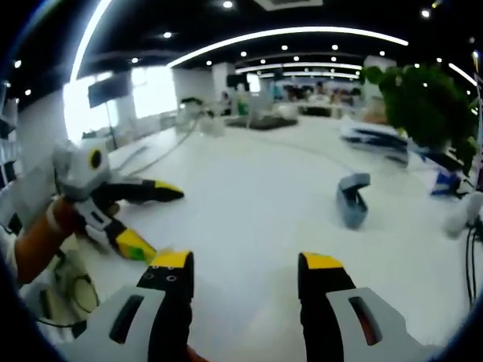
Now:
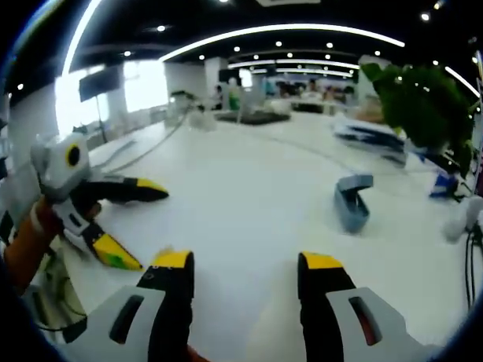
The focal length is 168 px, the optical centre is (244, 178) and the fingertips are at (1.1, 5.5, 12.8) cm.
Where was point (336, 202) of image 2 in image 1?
[338, 201]
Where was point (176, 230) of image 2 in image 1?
[188, 228]
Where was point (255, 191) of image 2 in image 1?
[263, 192]
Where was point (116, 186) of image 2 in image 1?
[134, 187]
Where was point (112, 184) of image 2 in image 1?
[131, 186]
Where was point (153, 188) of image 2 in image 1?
[170, 189]
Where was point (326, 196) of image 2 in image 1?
[328, 196]
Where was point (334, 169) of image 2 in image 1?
[337, 170]
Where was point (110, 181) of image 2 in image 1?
[129, 182]
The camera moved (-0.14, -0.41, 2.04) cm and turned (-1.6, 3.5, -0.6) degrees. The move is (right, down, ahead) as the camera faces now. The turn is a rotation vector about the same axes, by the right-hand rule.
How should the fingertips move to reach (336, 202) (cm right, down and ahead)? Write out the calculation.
Match in image 1: (338, 201)
Lens distortion: too large to triangulate
Estimated depth ≈ 18.2 cm
Right of the camera ≈ 11.3 cm
Down from the camera ≈ 3.0 cm
Offset = (right, down, depth) - fingertips = (11.3, 3.0, 18.2) - (1.1, 5.5, 12.8) = (10.2, -2.5, 5.4) cm
Would closing now pinch that exact spot? no
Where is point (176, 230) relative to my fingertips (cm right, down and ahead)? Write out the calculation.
Match in image 1: (188, 228)
Lens distortion: small
Corrected for the turn = (188, 228) rotated by (1.6, -3.5, 0.6) degrees = (176, 223)
Parallax in y = 223 - 230 = -7 px, too small to triangulate
Estimated depth ≈ 16.4 cm
Right of the camera ≈ -7.3 cm
Down from the camera ≈ 5.7 cm
Offset = (right, down, depth) - fingertips = (-7.3, 5.7, 16.4) - (1.1, 5.5, 12.8) = (-8.4, 0.2, 3.6) cm
Would closing now pinch that exact spot? no
